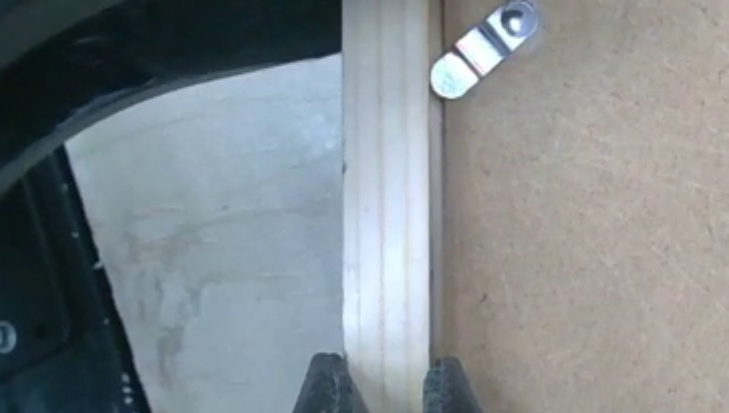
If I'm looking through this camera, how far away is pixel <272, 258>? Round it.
About 33 centimetres.

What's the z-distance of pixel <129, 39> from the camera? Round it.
About 17 centimetres.

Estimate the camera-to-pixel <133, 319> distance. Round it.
About 36 centimetres.

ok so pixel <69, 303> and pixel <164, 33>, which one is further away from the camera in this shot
Pixel <69, 303>.

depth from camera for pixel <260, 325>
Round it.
About 33 centimetres.

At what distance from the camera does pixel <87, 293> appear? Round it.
About 37 centimetres.

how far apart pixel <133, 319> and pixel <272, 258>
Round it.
About 7 centimetres.

